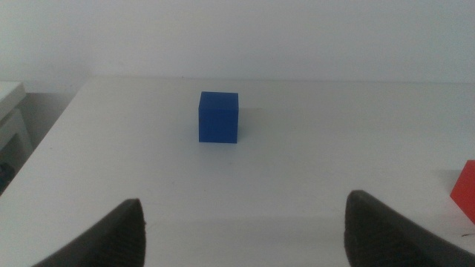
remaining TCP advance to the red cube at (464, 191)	200 millimetres.
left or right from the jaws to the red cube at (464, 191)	Right.
